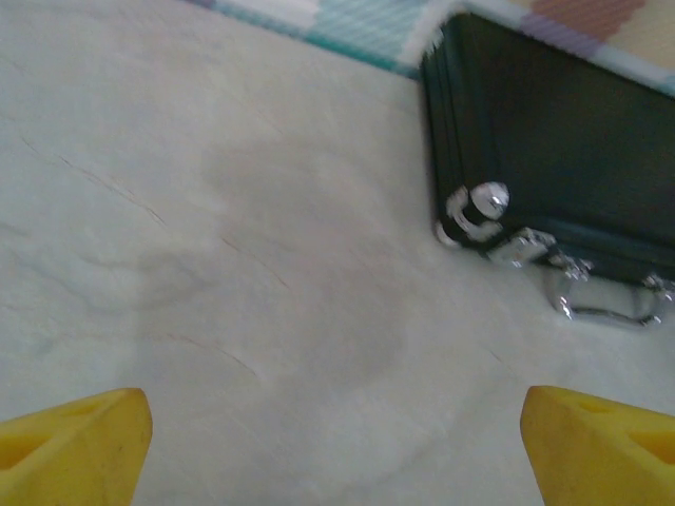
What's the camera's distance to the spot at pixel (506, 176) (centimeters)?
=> I'd estimate 25.8 centimeters.
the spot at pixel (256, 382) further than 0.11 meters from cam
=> Yes.
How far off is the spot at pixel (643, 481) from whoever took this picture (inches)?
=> Around 2.3 inches.
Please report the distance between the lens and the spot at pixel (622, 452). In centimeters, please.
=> Its depth is about 6.3 centimeters.
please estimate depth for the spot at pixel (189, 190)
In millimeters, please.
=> Depth: 255 millimeters.
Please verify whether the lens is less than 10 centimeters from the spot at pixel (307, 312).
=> No.
